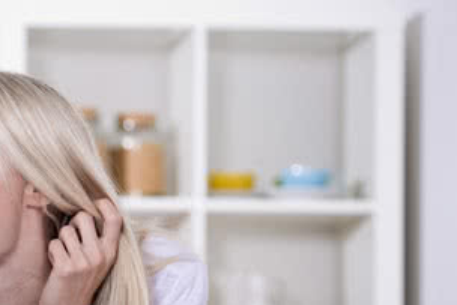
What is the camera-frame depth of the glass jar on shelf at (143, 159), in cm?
410.5
